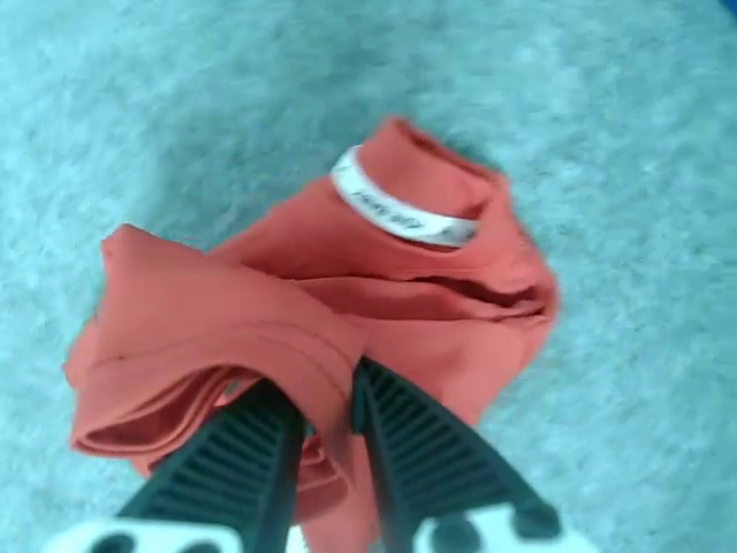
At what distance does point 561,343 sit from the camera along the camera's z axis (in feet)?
0.675

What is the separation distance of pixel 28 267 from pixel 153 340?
0.425 ft

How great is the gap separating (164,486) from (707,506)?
0.220 metres

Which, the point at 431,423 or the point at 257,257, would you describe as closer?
the point at 431,423

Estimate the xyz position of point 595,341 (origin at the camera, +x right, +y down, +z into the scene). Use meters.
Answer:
(0.090, 0.025, 0.205)

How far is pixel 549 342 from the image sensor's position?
0.676 feet

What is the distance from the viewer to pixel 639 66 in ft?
0.631

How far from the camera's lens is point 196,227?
209 millimetres

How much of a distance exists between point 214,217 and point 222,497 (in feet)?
0.468

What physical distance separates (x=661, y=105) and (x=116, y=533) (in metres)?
0.213

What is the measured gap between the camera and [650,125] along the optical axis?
195 millimetres

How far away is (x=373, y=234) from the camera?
16.9cm

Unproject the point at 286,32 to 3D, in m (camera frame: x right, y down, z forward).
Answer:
(-0.031, -0.093, 0.199)

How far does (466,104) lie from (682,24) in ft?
0.271

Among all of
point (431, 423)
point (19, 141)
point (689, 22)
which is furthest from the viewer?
point (19, 141)

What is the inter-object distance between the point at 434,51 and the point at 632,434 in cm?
16.9

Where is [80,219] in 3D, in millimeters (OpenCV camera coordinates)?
(-117, -23, 212)

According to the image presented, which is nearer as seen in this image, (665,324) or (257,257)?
(257,257)

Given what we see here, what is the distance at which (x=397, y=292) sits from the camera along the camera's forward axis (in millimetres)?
172

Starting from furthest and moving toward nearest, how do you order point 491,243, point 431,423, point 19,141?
point 19,141
point 491,243
point 431,423

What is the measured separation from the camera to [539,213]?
20.1 centimetres

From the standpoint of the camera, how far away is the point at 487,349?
0.558 feet

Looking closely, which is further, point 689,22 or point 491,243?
point 689,22
